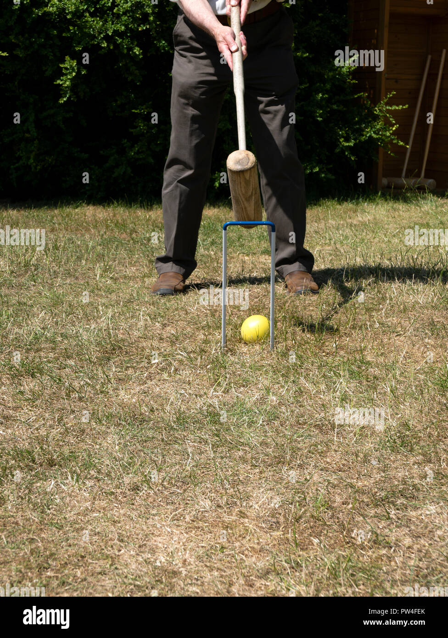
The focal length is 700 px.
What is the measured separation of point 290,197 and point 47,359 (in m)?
1.47

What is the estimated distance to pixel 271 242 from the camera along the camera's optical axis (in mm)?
2625

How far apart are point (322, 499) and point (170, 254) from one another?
203cm

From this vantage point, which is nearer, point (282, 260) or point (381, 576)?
point (381, 576)

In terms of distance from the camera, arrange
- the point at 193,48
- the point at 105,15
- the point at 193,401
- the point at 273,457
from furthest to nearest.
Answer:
the point at 105,15 > the point at 193,48 > the point at 193,401 > the point at 273,457

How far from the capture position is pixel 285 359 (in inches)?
105

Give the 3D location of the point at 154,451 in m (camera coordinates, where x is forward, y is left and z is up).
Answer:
(2.03, 0.20, -0.39)

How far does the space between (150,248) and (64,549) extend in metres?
3.12

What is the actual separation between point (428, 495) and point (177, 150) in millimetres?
2224

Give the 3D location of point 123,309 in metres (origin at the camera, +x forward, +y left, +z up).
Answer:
(3.31, 0.47, 0.05)

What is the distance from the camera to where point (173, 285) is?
3.53m

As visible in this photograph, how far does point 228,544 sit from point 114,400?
0.88 m

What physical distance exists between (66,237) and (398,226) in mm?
2436

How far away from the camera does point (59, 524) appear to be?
1.69 m

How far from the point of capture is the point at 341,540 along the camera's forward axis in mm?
1628

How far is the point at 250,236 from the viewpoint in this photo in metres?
4.84

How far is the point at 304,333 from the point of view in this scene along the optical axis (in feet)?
9.60

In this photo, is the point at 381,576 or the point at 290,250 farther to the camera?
the point at 290,250

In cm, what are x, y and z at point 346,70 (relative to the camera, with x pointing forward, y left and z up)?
(652, -114, 232)

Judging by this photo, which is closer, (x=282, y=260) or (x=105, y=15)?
(x=282, y=260)

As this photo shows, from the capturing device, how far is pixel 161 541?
163 cm

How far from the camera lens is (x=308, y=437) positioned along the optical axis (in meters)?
2.12

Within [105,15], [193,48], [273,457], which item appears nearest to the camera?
[273,457]
